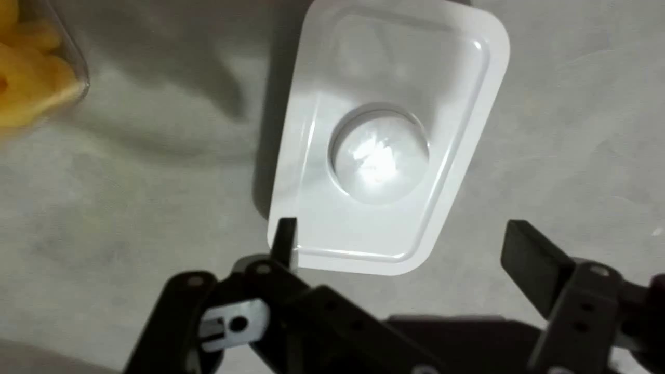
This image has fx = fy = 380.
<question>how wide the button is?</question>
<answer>A grasp on the button requires a jaw opening of about 0.051 m.</answer>
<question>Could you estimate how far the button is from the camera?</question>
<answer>The camera sees the button at a depth of 0.201 m.</answer>
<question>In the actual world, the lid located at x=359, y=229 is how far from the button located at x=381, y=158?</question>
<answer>A straight line from the lid to the button would be 0.052 m long.</answer>
